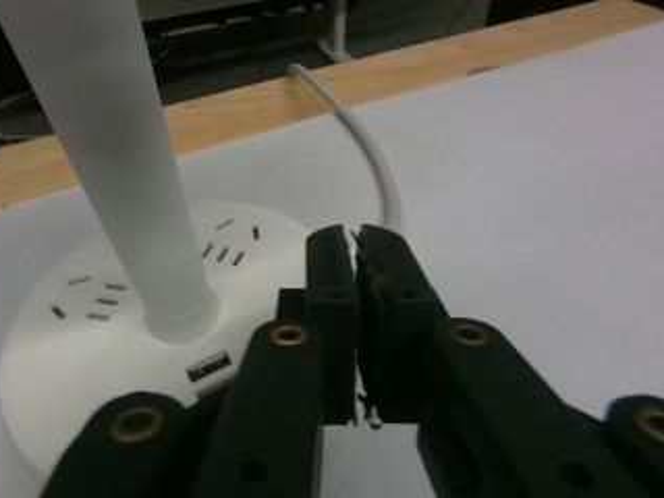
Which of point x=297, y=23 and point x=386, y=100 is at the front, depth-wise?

Looks like point x=386, y=100.

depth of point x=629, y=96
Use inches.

Around 12.1 inches.

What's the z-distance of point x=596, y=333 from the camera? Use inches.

I'd say 7.2 inches.

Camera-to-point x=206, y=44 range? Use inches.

It's about 70.0 inches away.

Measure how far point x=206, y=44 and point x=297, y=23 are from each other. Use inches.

The distance is about 15.3 inches.

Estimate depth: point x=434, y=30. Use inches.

Close to 72.2 inches.

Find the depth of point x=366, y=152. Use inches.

Somewhere near 10.3 inches.

